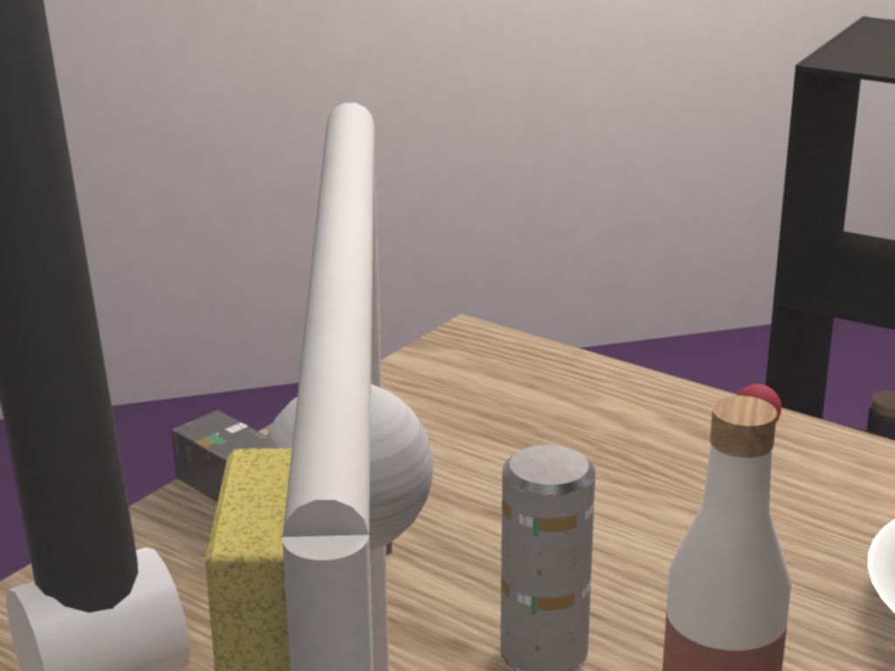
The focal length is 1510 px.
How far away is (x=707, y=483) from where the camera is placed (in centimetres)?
72.8

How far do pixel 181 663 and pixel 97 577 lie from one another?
6.8cm

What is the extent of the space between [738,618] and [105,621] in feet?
1.013

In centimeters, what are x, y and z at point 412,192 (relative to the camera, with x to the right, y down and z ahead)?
(-7.2, -29.1, 308.7)

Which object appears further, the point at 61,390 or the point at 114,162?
the point at 114,162

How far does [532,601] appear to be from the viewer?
87.2 cm

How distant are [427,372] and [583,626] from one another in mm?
413

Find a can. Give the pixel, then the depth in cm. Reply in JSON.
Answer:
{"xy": [546, 558], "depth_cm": 85.7}

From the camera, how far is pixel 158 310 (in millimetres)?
3049

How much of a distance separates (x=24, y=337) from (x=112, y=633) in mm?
155

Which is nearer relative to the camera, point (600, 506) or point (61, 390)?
point (61, 390)

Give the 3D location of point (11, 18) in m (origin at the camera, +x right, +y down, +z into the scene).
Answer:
(-0.192, -0.139, 0.667)

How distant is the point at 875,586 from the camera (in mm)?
942

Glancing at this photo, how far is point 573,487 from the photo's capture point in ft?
2.767

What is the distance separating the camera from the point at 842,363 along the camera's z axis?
3.268 m

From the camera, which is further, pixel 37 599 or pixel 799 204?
pixel 799 204

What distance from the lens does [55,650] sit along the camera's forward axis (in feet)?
2.399

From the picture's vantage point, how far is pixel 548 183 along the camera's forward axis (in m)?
3.158
